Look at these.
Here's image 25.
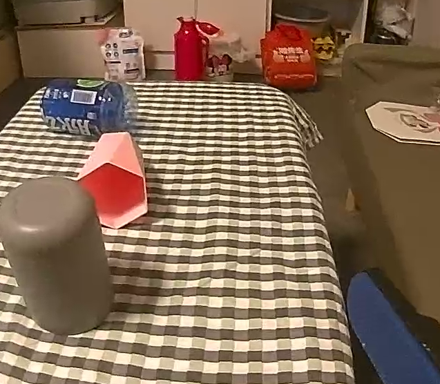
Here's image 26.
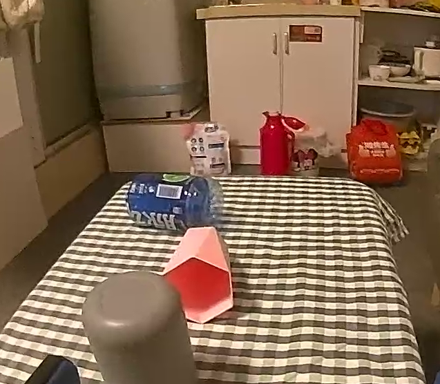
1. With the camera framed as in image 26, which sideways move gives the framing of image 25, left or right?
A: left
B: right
B
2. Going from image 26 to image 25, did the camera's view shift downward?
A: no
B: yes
B
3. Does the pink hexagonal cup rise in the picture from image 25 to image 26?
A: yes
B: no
B
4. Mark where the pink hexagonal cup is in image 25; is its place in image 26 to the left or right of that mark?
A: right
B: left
A
